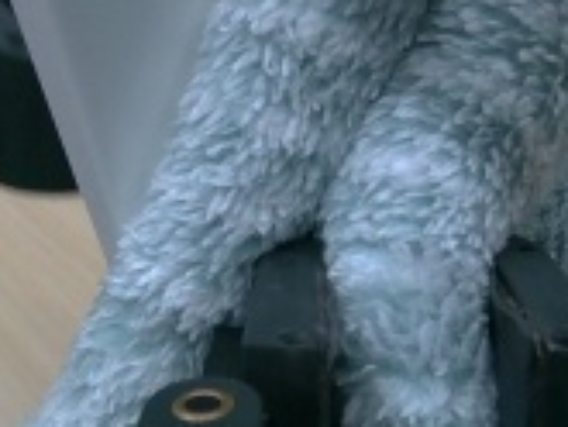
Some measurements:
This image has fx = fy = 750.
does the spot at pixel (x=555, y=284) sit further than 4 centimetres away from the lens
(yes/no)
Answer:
Yes.
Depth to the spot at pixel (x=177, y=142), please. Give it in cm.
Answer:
Approximately 9.1 centimetres.
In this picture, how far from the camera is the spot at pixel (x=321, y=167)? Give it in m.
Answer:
Approximately 0.091 metres.
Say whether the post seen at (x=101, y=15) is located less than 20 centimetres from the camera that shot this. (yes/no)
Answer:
Yes.
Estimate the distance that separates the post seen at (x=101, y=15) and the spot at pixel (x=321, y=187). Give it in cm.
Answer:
Approximately 3.6 centimetres.
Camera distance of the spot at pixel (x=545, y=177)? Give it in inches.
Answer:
Approximately 3.9 inches.
